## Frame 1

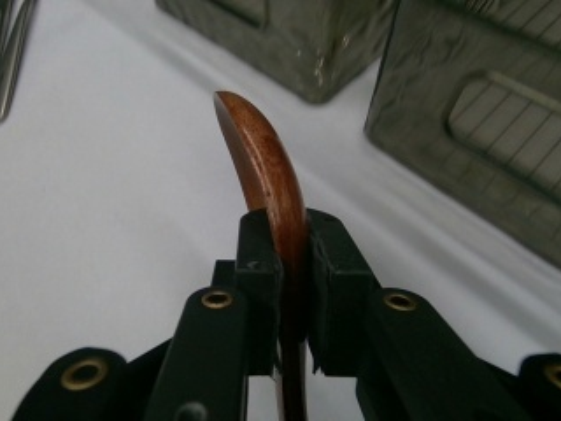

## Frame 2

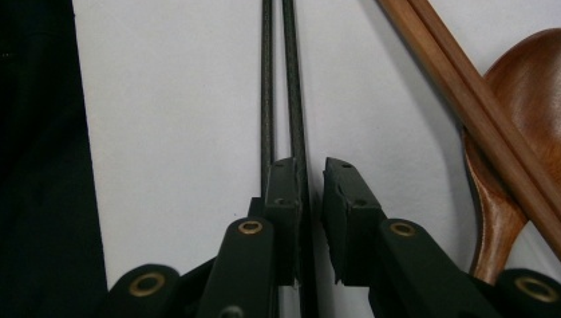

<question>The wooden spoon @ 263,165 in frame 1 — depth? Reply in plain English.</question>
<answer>Approximately 9.0 centimeters.</answer>
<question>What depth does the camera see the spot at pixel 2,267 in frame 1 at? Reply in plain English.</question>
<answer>16.4 centimeters, roughly.</answer>
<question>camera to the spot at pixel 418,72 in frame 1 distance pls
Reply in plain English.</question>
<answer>Somewhere near 14.3 centimeters.</answer>
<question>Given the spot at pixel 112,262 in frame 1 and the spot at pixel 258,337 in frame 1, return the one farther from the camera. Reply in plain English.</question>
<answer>The spot at pixel 112,262 in frame 1 lies farther out.</answer>
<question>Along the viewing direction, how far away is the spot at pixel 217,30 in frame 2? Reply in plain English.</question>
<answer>12.6 centimeters or so.</answer>
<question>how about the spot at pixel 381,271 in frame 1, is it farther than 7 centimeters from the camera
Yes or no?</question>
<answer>yes</answer>
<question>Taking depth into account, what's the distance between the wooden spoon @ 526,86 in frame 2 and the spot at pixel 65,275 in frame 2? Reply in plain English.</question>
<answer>Approximately 24.6 centimeters.</answer>
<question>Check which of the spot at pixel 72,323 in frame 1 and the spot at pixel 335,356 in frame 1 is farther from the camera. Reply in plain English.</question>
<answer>I'd go with the spot at pixel 72,323 in frame 1.</answer>
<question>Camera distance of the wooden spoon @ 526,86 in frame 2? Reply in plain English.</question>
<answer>9.9 centimeters, roughly.</answer>
